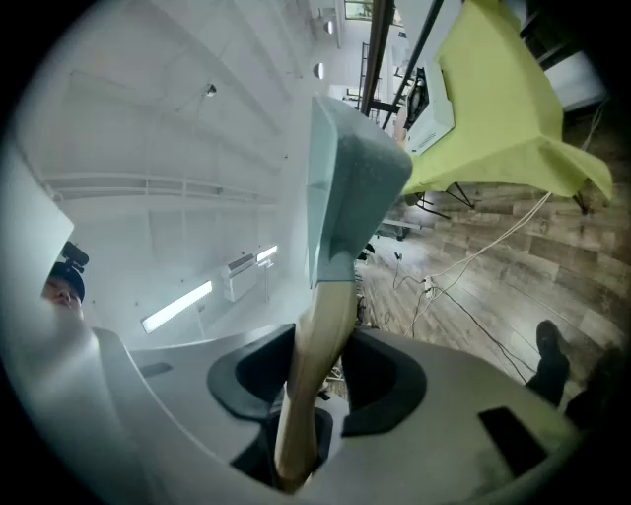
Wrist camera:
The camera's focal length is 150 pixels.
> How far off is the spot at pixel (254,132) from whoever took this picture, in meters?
It's about 3.407 m away.
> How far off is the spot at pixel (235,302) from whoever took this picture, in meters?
It's about 3.455 m away.
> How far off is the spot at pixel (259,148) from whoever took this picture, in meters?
It's about 3.807 m away.
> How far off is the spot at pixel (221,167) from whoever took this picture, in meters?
It's about 2.694 m away.
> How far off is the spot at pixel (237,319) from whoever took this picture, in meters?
It's about 3.390 m away.
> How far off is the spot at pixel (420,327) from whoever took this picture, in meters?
It's about 1.326 m away.
